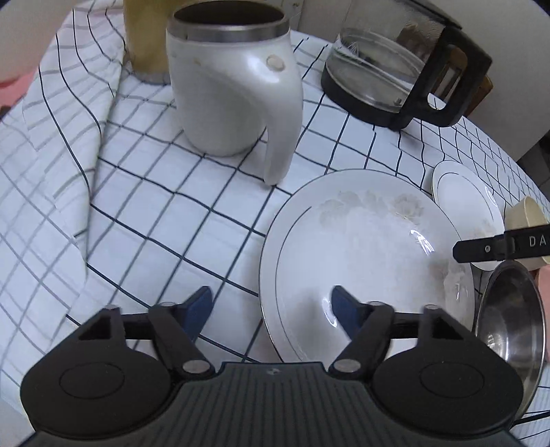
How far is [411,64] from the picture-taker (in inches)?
8.43

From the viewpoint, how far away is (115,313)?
82 mm

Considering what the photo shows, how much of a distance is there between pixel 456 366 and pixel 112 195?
10.24 inches

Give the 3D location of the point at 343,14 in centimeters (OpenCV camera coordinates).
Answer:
(28.2, -84.8, 73.0)

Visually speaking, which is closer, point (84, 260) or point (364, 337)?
point (364, 337)

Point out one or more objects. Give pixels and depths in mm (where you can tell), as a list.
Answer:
- black handle (422, 102): 237 mm
- cream bowl (526, 210)
- steel bowl (512, 327)

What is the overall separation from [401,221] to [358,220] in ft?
0.162

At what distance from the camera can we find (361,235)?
8.42 inches

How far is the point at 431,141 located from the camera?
1.020ft

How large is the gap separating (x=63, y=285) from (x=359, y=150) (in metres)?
0.320

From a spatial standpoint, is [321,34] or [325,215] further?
[321,34]

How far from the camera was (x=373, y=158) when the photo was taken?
0.268 metres

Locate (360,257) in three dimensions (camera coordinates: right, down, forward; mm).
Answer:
(74, 25, 208)

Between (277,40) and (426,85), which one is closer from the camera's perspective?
(277,40)

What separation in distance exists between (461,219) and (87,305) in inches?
15.93

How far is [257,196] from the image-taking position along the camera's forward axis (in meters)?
0.226

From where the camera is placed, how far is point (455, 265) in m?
0.204

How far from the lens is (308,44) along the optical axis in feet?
1.195
